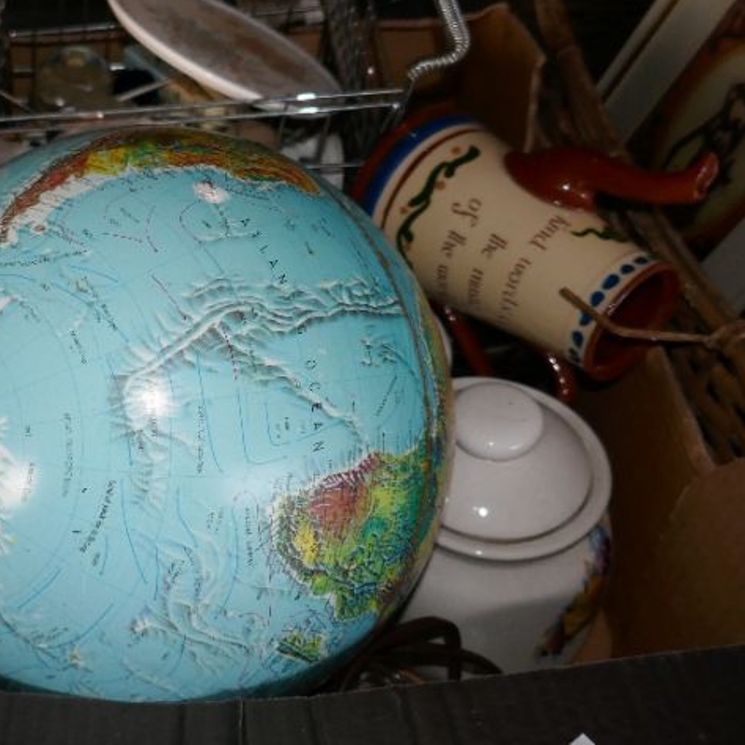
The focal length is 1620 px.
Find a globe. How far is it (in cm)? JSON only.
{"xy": [156, 422], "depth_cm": 70.5}
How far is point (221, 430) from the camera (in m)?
0.71
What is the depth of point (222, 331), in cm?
71.4
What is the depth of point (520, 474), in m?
0.89
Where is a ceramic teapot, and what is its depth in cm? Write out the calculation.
Location: (526, 237)
Edges: (366, 164), (674, 300)
Apparent size = sqrt((674 - 366)^2 + (300 - 164)^2) = 337 px
Real size: about 19.8 cm
Distance from the camera = focal length * real size / apparent size = 1620 * 19.8 / 337 = 95.2 cm
